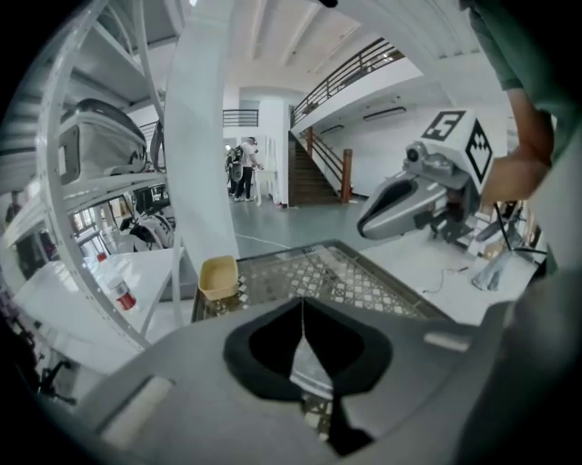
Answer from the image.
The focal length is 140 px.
Q: Estimate the distance between the camera and the spot at column 326, row 247. (in cm)
A: 63.7 centimeters
Q: Estimate the distance between the camera and the spot at column 346, row 124. (in cm)
A: 399.5 centimeters
Q: Estimate the distance between the camera and the spot at column 382, row 218. (in cm)
A: 13.8 centimeters
Q: Estimate the distance between the camera and the spot at column 398, row 297. (in cm)
A: 36.2 centimeters
Q: Estimate the distance between the camera and the spot at column 196, row 215. (in cm)
A: 50.8 centimeters
Q: Estimate the distance between the camera and the spot at column 275, row 176. (in cm)
A: 292.2 centimeters
Q: Let me know the depth of the spot at column 291, row 185. (in cm)
A: 275.2 centimeters
